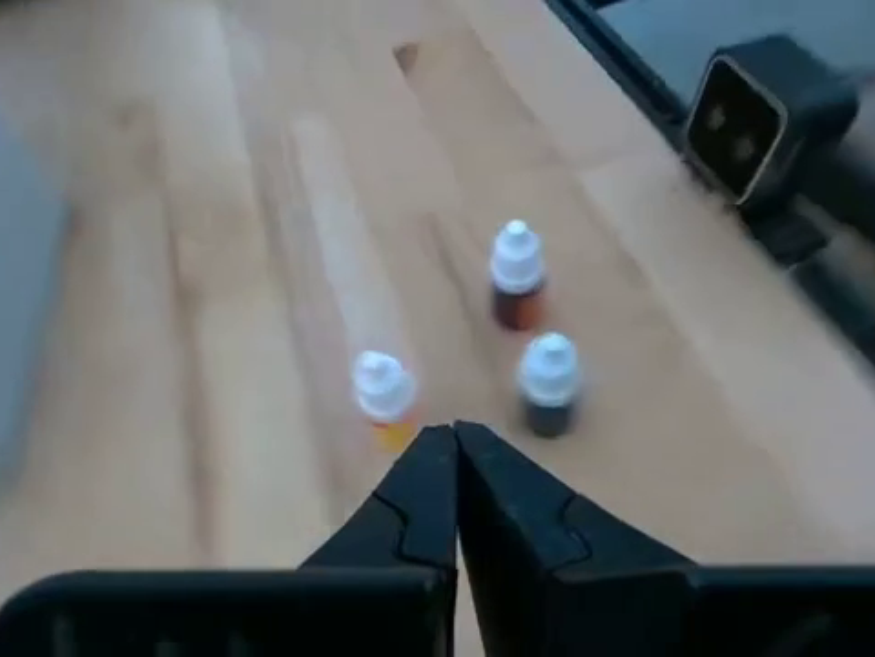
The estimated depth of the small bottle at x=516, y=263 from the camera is 19.8 centimeters.
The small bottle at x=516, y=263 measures 1.8 centimeters across.
